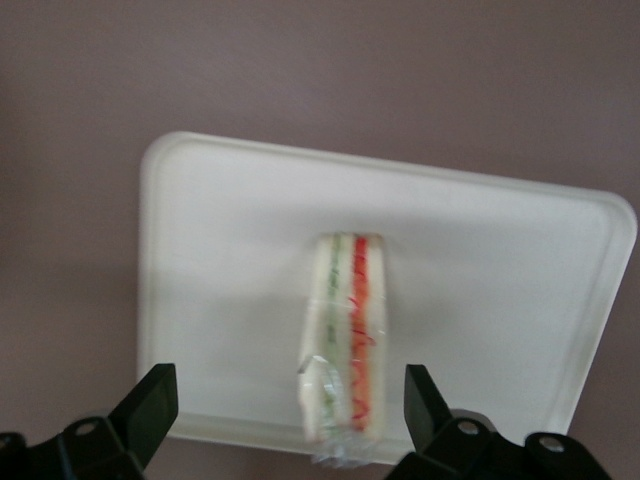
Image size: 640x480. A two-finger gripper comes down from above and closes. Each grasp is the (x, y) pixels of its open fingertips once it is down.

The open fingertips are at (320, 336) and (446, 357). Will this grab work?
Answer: No

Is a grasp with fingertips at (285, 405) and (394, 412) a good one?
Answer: Yes

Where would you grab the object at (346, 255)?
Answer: [[277, 375], [407, 387]]

